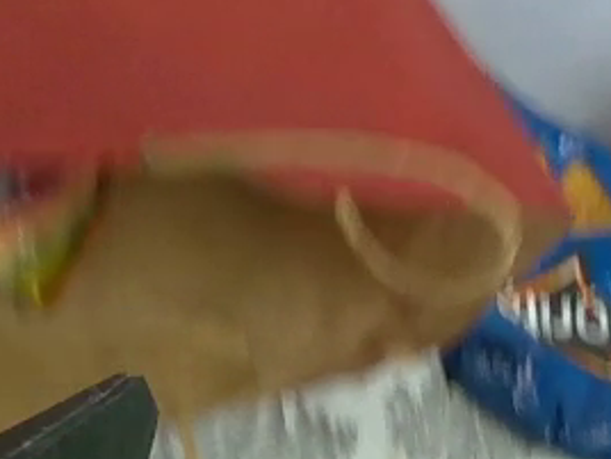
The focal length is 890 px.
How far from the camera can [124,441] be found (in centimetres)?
14.1

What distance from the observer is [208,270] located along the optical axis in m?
0.430

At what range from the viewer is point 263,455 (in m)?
0.401

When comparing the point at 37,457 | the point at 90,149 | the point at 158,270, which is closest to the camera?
the point at 37,457

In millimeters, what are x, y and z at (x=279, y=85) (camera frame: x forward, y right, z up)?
(311, -8, 49)

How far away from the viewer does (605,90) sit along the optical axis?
0.719m

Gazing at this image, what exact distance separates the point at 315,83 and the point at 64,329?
0.487 feet

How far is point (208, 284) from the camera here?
16.72 inches

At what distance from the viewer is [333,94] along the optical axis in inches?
12.71

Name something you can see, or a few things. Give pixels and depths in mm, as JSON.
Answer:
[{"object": "colourful snack", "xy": [1, 211], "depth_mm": 367}]

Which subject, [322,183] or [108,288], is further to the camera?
[108,288]

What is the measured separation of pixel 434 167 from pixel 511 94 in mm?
381

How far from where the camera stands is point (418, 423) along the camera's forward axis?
0.466m

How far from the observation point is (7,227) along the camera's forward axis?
36.6 centimetres

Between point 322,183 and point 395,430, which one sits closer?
point 322,183

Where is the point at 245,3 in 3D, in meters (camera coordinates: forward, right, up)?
(0.338, -0.021, 0.083)

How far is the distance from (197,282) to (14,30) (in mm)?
177

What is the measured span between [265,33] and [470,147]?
3.50 inches
